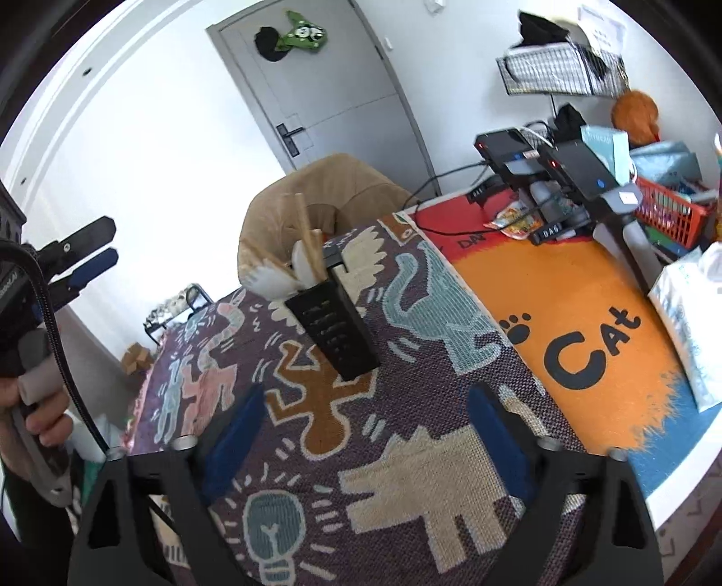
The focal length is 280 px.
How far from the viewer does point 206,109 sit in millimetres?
1144

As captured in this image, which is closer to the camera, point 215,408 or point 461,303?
point 461,303

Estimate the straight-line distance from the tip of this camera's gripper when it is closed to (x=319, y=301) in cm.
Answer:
12.2

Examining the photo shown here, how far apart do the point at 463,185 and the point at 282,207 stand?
3.348ft

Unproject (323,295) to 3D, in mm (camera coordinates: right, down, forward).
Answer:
(-36, -13, 232)

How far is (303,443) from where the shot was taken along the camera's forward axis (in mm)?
259

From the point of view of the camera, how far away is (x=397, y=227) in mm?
512

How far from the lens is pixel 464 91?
0.762m

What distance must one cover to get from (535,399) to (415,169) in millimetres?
1771

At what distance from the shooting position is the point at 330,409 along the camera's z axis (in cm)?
27.9

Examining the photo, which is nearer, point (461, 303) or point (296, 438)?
point (296, 438)

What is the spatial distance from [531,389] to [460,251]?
252 mm

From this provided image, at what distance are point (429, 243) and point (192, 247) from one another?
186.2cm

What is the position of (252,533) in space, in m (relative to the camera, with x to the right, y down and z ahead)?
(-0.112, 0.222, 0.192)

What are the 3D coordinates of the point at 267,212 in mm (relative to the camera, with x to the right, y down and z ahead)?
(-286, -284, 741)

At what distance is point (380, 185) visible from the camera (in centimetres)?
62.2

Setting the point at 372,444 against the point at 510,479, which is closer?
the point at 510,479

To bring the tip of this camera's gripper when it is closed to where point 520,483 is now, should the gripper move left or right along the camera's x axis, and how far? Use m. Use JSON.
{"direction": "right", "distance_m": 0.043}

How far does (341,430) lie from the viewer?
25.5 cm

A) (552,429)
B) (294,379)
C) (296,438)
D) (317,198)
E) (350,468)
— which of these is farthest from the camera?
(317,198)

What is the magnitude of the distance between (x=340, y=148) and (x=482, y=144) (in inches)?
54.48

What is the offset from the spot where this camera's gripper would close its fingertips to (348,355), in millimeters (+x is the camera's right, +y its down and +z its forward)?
(-19, 9, 149)

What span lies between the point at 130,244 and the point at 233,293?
177.0 cm

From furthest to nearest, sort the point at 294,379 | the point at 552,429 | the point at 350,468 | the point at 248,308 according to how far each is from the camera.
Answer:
the point at 248,308
the point at 294,379
the point at 350,468
the point at 552,429

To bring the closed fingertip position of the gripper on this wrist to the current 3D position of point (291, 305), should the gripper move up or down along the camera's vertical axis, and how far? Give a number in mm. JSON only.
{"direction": "up", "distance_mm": 40}

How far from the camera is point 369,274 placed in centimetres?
43.5

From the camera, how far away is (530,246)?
0.338 metres
